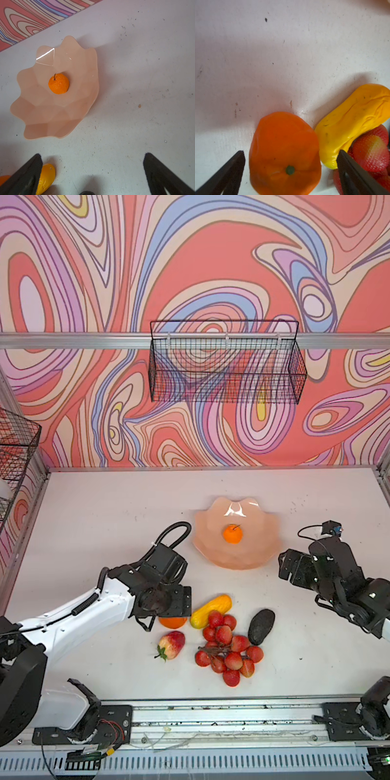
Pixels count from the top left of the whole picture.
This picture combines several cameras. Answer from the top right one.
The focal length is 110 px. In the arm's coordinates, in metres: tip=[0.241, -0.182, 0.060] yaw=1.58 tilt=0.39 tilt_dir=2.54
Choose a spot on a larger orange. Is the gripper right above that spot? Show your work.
Larger orange: at (280, 135)
Spot straight below the gripper: (288, 159)
Offset right in the image ≈ -0.006 m
Offset up in the image ≈ 0.019 m
Image right, in the arm's axes = (cos(yaw), sin(yaw)) = (cos(1.58), sin(1.58)) = (-0.009, 1.000)
Image up, in the arm's axes = (-sin(yaw), cos(yaw)) = (-1.000, -0.009)
Move = offset right × image right + offset up × image up = -0.006 × (-0.009, 1.000) + 0.019 × (-1.000, -0.009) = (-0.019, -0.006) m
Target = tip + move = (0.241, -0.182) + (-0.019, -0.006) = (0.222, -0.188) m
Length of the move = √((-0.019)² + (-0.006)²) = 0.01992 m
Lined up (within 0.02 m)? 0.01992 < 0.02, so yes
